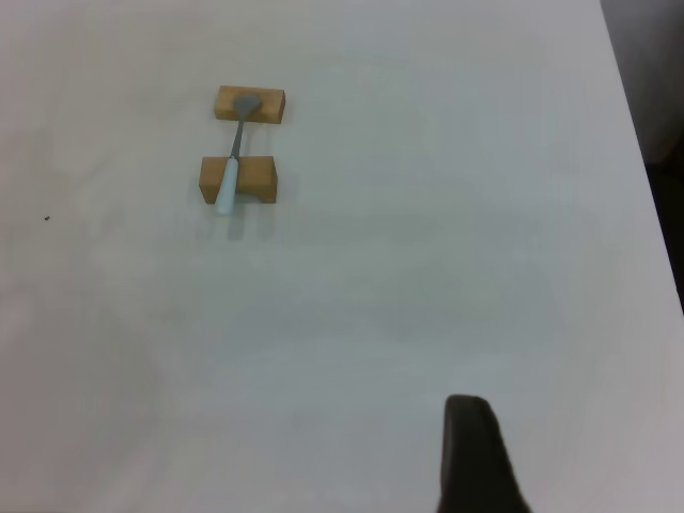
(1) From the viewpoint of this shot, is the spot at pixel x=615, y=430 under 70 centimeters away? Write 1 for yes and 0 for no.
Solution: 1
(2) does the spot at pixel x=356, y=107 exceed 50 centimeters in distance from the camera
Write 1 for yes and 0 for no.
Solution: 1
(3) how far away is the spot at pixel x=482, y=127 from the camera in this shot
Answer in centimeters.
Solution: Depth: 62.5 centimeters.
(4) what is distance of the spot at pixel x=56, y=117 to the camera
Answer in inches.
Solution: The depth is 25.2 inches.
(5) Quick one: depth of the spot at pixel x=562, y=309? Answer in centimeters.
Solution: Maybe 53.3 centimeters.
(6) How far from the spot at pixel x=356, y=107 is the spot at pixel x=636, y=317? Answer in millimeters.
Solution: The distance is about 318 millimeters.
